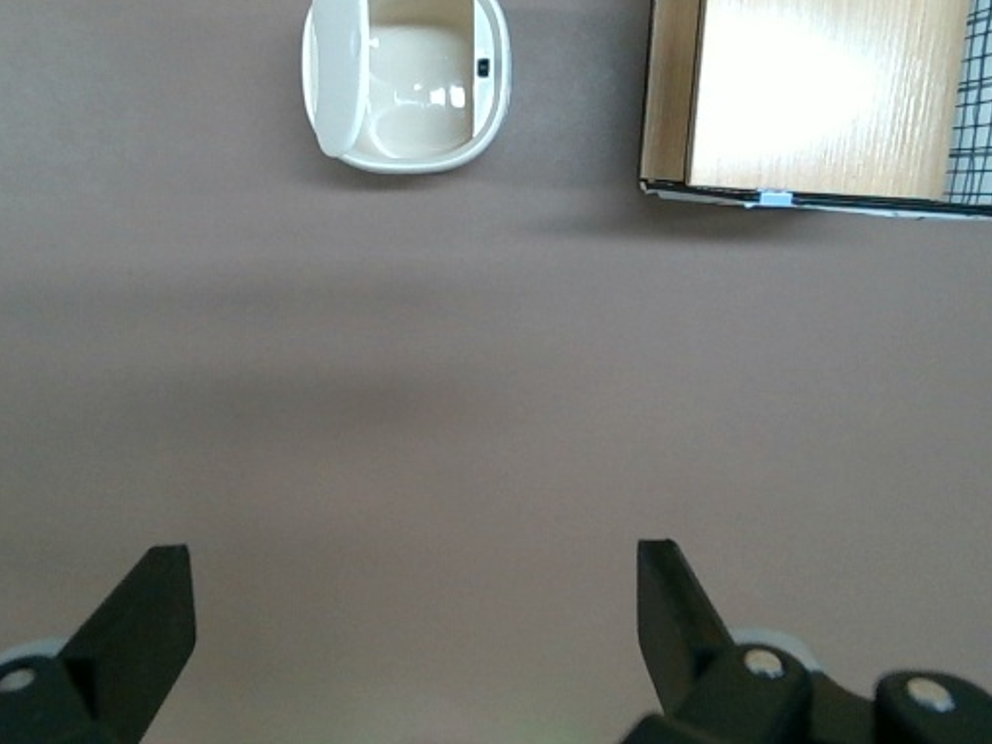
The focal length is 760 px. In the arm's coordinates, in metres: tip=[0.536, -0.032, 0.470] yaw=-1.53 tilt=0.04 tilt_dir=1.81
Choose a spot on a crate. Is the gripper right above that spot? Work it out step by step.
Crate: at (840, 4)
Spot straight below the gripper: (481, 263)
Error right in the image ≈ 0.218 m
Error up in the image ≈ 0.166 m
Image right, in the arm's axes = (cos(yaw), sin(yaw)) = (cos(-1.53), sin(-1.53)) = (0.041, -0.999)
Image up, in the arm's axes = (-sin(yaw), cos(yaw)) = (0.999, 0.041)
Move = error right × image right + error up × image up = 0.218 × (0.041, -0.999) + 0.166 × (0.999, 0.041) = (0.175, -0.211) m
Target = tip + move = (0.536, -0.032) + (0.175, -0.211) = (0.711, -0.243) m
Length of the move = √(0.175² + (-0.211)²) = 0.274 m
Lined up (within 0.02 m)? 0.274 ≥ 0.02, so no
